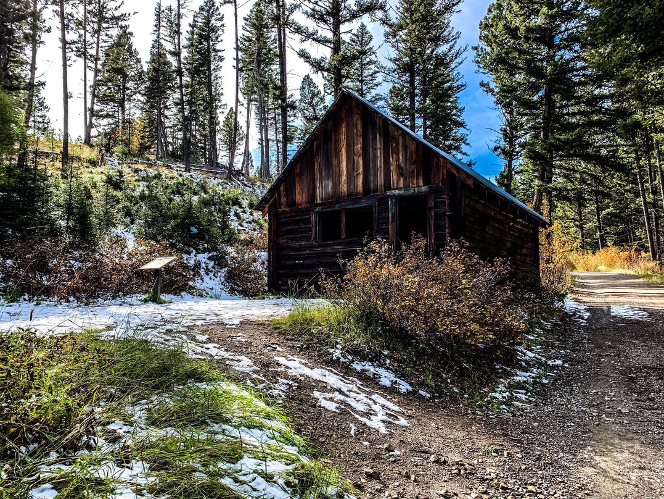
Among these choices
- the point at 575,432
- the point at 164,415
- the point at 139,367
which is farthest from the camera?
the point at 575,432

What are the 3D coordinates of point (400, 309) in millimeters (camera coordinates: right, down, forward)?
(1107, 972, 5511)

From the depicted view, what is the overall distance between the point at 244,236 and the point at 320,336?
43.4 ft

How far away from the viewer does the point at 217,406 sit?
9.16 ft

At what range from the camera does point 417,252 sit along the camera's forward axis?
6.84 metres

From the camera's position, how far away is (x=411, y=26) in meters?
23.4

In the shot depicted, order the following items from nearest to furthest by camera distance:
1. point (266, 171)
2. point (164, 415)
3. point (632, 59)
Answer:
point (164, 415) → point (632, 59) → point (266, 171)

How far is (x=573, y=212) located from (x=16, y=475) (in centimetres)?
5456

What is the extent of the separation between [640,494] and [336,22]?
21586 millimetres

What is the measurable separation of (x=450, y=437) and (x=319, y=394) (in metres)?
1.49

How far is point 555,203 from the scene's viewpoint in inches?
1530

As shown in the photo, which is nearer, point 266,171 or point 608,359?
point 608,359

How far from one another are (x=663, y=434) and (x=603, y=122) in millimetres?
20682

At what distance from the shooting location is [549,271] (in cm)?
1467

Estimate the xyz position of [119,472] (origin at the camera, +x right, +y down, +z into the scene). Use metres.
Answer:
(-1.23, 1.28, 1.96)

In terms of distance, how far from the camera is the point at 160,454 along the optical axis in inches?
82.2

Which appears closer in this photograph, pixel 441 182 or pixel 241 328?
pixel 241 328

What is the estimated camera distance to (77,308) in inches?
267

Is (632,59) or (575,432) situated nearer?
(575,432)

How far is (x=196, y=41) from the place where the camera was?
113 feet

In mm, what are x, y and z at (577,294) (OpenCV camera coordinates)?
(10908, 1984, 15125)

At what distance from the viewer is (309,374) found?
14.1 ft

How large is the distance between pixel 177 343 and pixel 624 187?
39515 mm
